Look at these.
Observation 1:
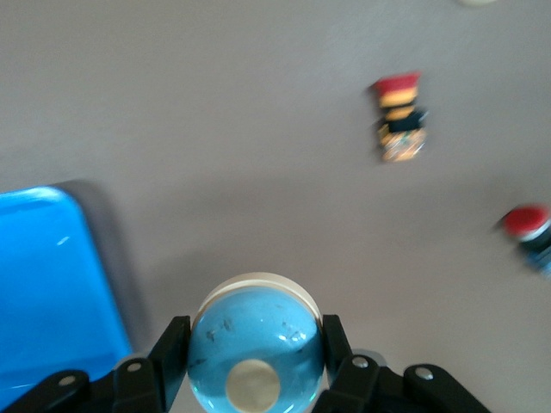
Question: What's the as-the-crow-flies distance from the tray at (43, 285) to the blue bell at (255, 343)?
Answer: 36.8 centimeters

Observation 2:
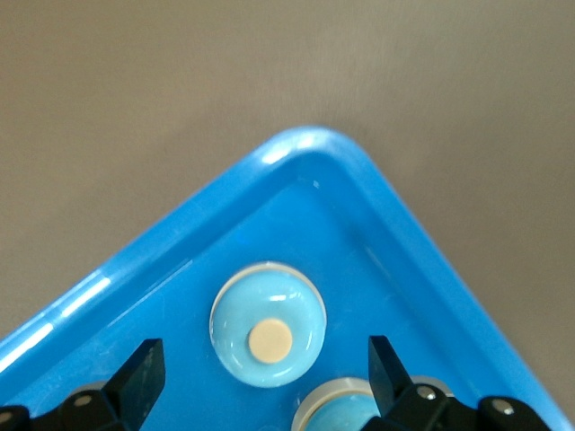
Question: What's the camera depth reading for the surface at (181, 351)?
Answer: 19.6 centimeters

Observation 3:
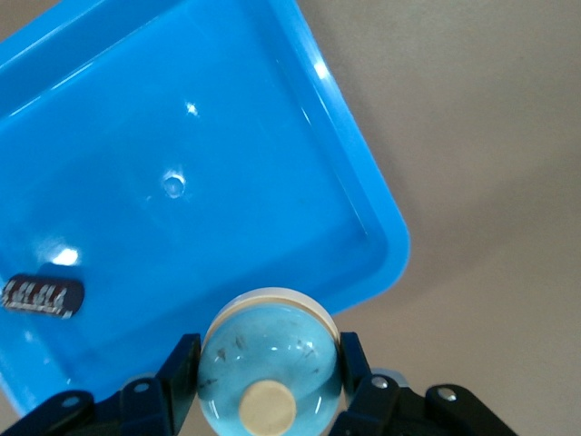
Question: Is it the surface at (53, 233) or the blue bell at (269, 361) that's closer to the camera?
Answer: the blue bell at (269, 361)

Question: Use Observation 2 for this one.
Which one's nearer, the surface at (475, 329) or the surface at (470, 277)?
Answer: the surface at (475, 329)

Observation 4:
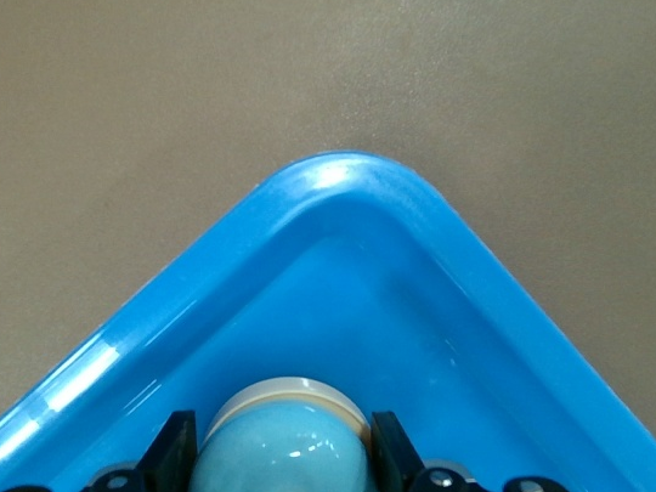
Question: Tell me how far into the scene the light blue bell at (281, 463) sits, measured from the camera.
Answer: 12.3 centimeters

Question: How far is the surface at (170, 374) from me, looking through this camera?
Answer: 16.1 centimeters

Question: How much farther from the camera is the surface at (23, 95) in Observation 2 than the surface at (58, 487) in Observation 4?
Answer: 3.7 centimeters

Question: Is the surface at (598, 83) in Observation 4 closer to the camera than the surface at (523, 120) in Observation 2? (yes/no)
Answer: yes

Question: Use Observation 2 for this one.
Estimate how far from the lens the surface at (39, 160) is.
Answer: 19.5 centimeters

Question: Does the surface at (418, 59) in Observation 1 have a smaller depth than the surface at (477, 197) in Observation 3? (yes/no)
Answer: no

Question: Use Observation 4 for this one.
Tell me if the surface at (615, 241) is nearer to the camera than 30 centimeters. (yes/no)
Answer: yes

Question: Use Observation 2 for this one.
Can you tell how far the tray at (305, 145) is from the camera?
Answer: 17.5 centimeters

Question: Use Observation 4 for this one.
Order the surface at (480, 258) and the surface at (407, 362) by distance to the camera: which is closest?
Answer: the surface at (480, 258)

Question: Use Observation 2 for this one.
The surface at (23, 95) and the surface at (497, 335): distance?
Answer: 29.4 centimeters

